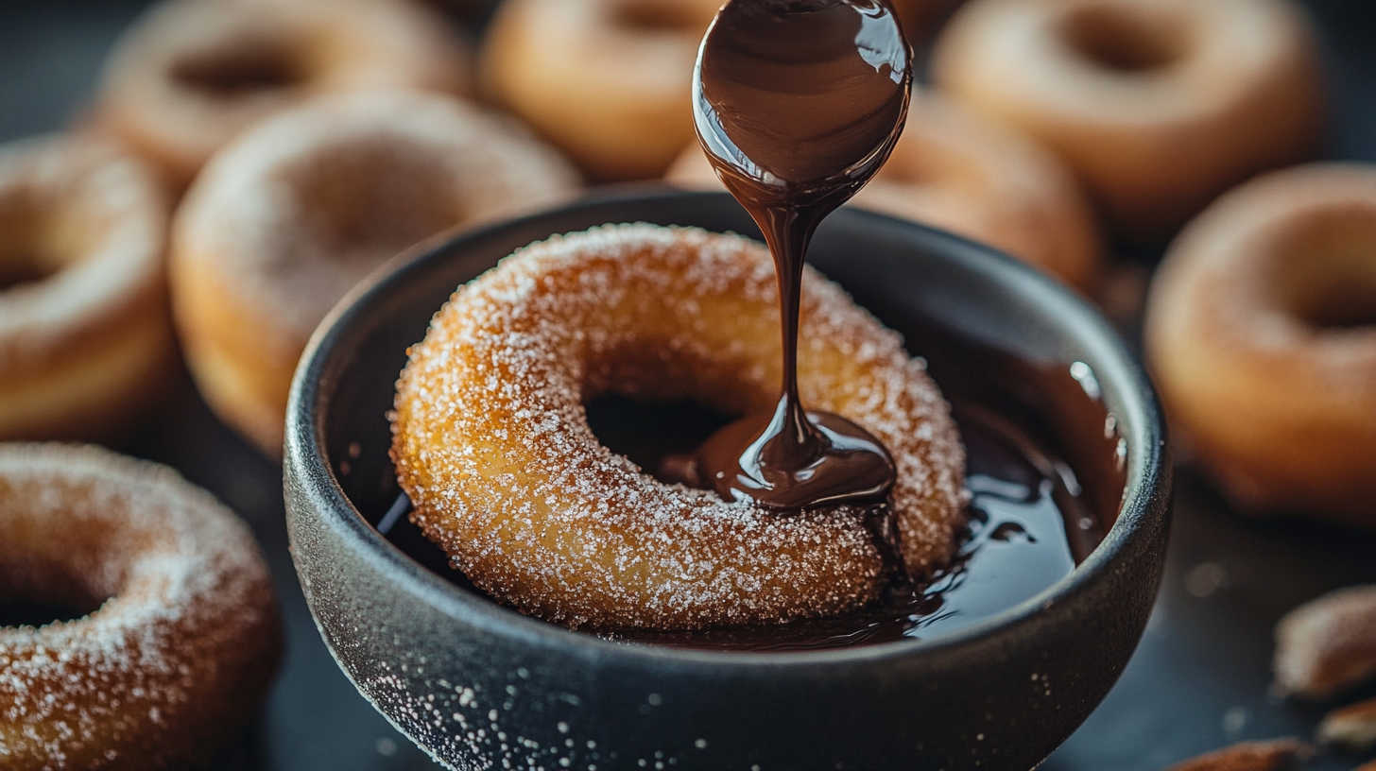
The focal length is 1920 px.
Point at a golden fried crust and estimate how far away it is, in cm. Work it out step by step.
Location: (599, 502)
Edges: (397, 402), (958, 472)
Apparent span = √((958 − 397)² + (472 − 402)²) = 565 px
True span ≈ 8.1 cm
Distance from the camera = focal length × true span / apparent span = 1920 × 8.1 / 565 = 27.5 cm
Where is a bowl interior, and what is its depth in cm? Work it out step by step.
Location: (860, 252)
Edges: (317, 342), (1143, 376)
Apparent span = √((1143 − 317)² + (376 − 342)²) = 827 px
True span ≈ 13.2 cm
Distance from the camera = focal length × true span / apparent span = 1920 × 13.2 / 827 = 30.6 cm
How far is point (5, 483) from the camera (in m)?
0.355
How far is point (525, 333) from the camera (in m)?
0.280
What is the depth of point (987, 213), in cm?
45.6
